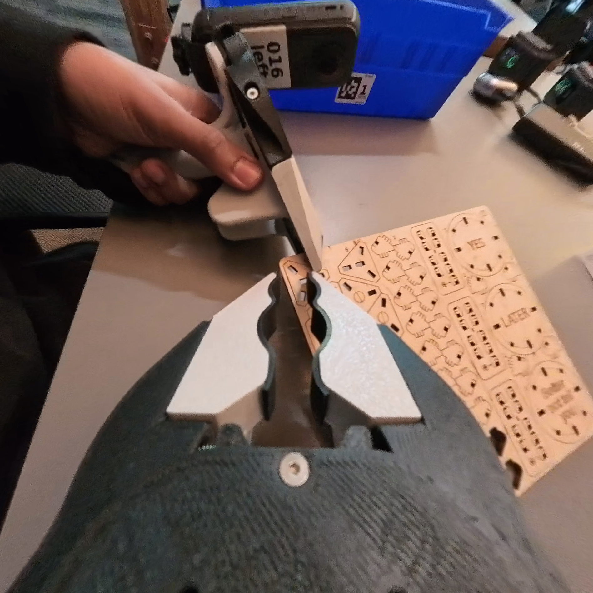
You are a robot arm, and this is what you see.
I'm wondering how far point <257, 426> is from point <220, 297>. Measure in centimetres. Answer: 8.5 cm.
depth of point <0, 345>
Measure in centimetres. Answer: 13.7 cm.
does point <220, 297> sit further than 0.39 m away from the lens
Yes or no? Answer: No.
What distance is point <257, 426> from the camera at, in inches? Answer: 5.7 in.
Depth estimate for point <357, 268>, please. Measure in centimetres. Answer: 16.4 cm.
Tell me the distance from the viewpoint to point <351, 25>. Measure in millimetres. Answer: 161 mm.
